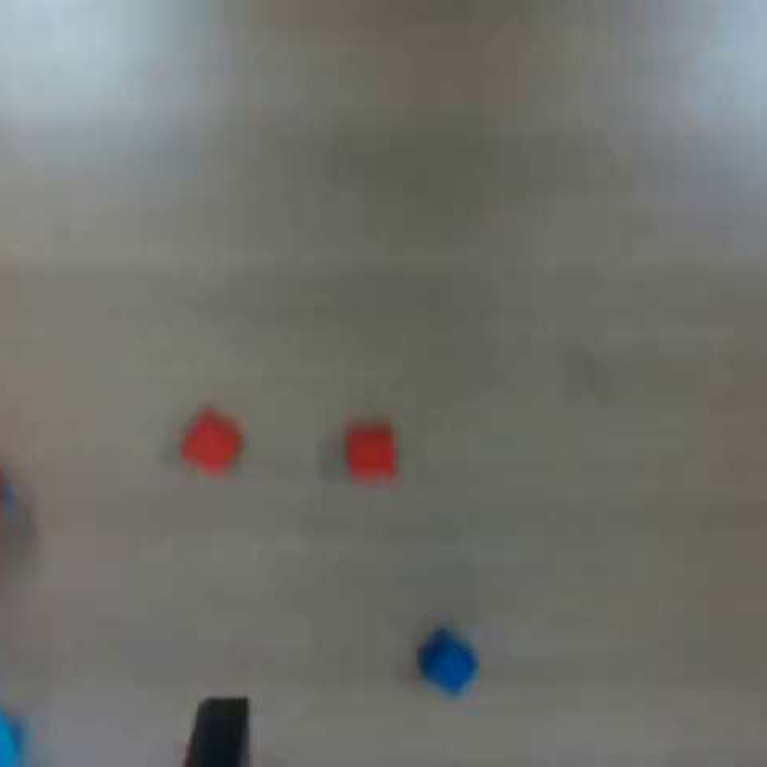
For a two-finger grasp, how wide is the small red cube seen at (210,448) (cm)? A rough figure will do. Answer in JSON.
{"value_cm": 3}
distance from camera to the small red cube seen at (210,448) (cm)? A rough figure will do. Answer in JSON.
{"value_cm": 55}
